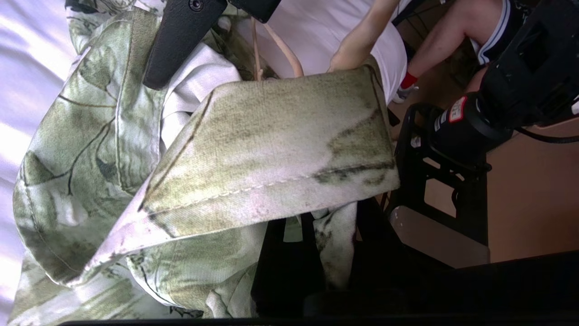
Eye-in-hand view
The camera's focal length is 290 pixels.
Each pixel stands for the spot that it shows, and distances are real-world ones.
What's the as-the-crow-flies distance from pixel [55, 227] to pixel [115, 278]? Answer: Around 4.4 cm, point to point.
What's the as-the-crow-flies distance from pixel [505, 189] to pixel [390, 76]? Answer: Around 134.2 cm, point to point.
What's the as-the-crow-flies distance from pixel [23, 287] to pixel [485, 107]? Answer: Around 46.7 cm, point to point.
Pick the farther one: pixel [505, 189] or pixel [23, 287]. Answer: It's pixel [505, 189].
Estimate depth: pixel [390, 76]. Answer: I'd say 46.7 cm.
